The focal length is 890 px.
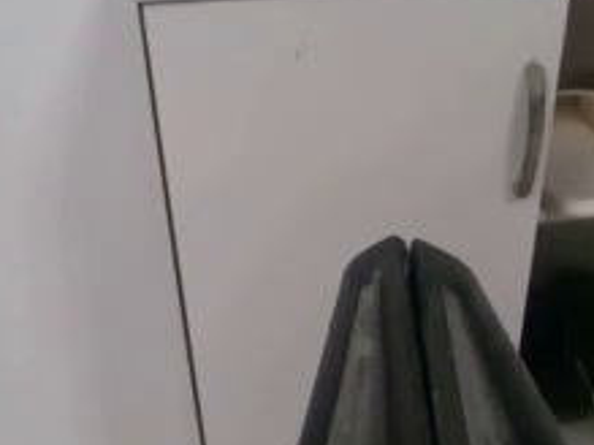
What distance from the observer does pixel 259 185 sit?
27.30 inches

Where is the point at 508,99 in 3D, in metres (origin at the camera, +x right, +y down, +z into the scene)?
(0.158, -0.091, 0.669)

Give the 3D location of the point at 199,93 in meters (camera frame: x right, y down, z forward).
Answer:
(-0.070, -0.092, 0.661)

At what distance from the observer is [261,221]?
0.717 m

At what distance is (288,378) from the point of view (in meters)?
0.825

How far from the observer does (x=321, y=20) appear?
0.631 metres

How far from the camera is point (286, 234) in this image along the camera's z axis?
28.66 inches

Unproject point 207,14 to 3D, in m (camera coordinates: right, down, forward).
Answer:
(-0.061, -0.142, 0.635)

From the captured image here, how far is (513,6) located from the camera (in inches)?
25.15

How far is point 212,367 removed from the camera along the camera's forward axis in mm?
810

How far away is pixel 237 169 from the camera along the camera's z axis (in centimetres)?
68.9

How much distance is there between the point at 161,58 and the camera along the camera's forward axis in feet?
2.124
